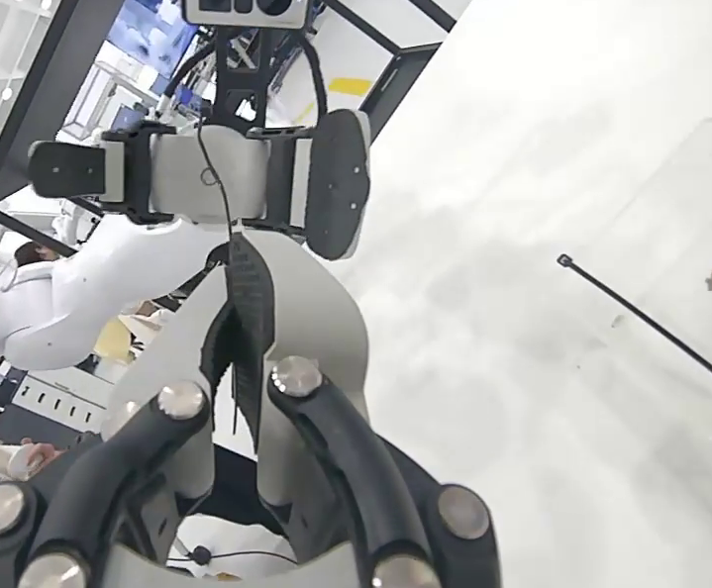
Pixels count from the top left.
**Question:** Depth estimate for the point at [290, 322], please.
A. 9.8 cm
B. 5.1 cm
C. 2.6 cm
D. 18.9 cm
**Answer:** A.

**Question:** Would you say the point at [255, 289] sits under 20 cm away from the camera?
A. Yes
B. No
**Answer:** A.

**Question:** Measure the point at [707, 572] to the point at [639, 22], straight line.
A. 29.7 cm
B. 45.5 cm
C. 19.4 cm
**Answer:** A.

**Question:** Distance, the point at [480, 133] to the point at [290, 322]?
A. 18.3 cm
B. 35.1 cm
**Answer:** B.

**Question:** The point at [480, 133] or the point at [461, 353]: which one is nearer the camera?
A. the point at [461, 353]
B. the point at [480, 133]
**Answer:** A.

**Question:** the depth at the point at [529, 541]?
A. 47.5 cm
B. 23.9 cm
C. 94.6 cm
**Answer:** B.

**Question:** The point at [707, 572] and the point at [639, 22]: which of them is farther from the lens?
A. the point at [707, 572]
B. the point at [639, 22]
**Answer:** B.

